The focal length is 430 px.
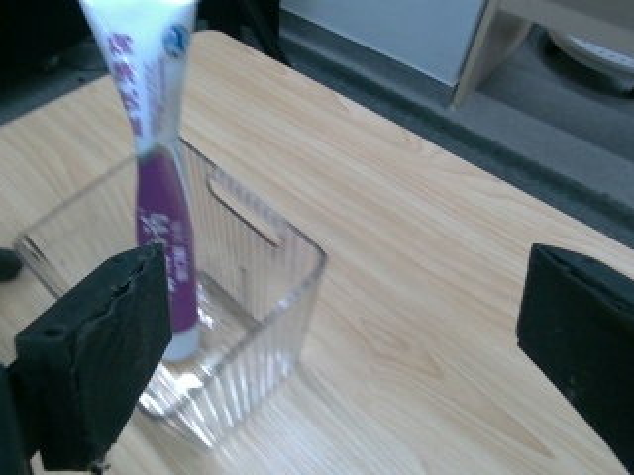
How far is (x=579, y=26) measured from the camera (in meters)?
1.099

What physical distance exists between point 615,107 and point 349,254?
1.603m

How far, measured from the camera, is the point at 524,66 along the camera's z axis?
5.290 feet

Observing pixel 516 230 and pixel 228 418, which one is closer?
pixel 228 418

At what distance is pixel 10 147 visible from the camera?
0.364m

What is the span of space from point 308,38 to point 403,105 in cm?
48.5

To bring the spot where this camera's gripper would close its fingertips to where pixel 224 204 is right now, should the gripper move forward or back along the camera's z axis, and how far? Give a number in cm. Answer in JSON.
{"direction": "forward", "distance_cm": 10.3}

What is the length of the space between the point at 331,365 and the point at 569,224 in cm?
23.1

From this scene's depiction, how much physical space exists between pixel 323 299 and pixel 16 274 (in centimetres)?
21.3

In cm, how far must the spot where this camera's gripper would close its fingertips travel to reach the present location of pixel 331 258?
20.7

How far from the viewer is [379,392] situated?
26.1 cm

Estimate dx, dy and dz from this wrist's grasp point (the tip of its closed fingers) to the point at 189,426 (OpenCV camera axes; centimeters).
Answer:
(-6.5, 8.0, 8.1)

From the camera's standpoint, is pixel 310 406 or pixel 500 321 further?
pixel 500 321

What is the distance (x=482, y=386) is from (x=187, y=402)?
183 millimetres

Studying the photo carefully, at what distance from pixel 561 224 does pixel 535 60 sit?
5.193 ft

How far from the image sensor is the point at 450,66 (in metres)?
1.368

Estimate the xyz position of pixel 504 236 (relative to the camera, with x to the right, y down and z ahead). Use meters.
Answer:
(0.147, -0.001, 0.341)

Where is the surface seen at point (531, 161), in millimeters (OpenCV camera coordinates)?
(645, -229, 1300)

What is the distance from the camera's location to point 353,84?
1.520m

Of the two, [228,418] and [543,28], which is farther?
[543,28]

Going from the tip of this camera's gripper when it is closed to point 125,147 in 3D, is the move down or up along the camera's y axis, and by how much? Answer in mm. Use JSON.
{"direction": "up", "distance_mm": 85}

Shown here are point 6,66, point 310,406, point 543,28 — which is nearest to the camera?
point 310,406

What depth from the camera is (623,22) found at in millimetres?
1042

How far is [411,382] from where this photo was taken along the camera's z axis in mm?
266

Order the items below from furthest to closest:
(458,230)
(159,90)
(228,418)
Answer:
(458,230), (228,418), (159,90)

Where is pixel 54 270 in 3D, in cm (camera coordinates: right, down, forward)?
(-12.4, 1.5, 20.0)

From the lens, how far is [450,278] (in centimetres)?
31.5
